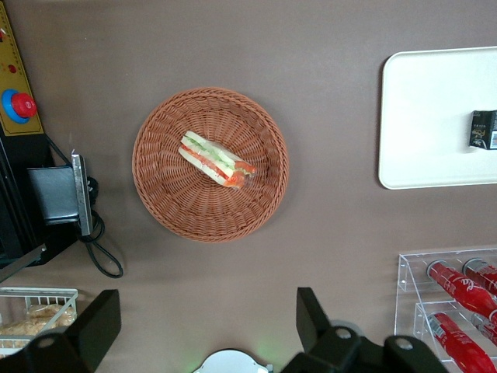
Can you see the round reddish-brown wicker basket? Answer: yes
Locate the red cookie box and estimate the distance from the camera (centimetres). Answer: not visible
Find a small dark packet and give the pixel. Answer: (483, 129)
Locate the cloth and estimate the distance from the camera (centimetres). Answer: no cloth in view
